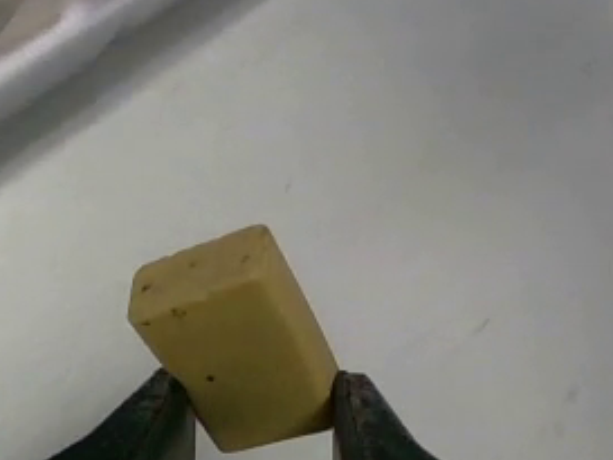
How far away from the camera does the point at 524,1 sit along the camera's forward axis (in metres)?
0.38

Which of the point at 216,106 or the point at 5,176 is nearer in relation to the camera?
the point at 5,176

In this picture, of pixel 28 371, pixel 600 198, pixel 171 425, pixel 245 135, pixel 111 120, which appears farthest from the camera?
pixel 600 198

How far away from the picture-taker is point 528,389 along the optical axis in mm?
354

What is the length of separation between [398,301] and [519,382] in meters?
0.07

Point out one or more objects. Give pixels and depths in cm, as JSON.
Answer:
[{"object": "tan eraser block", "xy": [232, 333], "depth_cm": 12.9}]

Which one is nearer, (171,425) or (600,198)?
(171,425)

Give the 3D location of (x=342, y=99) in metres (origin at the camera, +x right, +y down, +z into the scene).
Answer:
(0.013, -0.048, 0.333)

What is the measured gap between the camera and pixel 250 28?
12.64 inches

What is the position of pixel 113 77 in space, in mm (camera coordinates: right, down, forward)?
(-64, -50, 297)

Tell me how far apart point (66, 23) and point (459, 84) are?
15.6 centimetres

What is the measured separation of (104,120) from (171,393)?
7.23 inches

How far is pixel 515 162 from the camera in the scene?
364 millimetres

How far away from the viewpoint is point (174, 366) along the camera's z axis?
0.436 ft

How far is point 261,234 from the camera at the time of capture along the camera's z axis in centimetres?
13.0

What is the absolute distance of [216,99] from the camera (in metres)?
0.31

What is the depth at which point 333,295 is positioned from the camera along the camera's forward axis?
322 mm

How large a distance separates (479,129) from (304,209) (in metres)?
0.09
